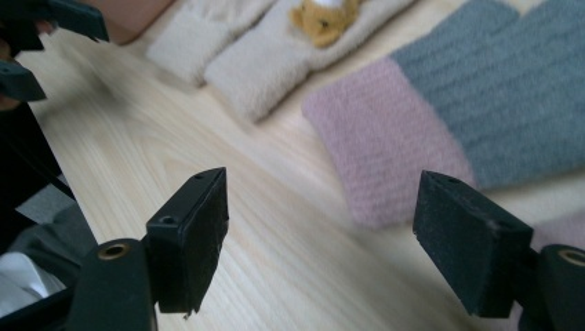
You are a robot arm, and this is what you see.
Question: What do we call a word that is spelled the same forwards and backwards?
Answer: A word that reads the same in both directions is called a palindrome.

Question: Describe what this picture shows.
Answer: A gripper with two black fingers is held over a pale wood-grain table where soft knitted items in grey, pink and cream are lying, along with a small golden-brown plush decoration.

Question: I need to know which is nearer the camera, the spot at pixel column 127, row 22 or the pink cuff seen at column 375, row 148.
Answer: Pretty sure it's the pink cuff seen at column 375, row 148.

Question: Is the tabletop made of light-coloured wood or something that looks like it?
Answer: Yes, the tabletop has a pale wood-grain look.

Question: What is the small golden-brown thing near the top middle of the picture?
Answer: It looks like a small plush animal decoration resting on a cream knitted item.

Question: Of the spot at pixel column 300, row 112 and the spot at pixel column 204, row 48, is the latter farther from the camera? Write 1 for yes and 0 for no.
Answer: 1

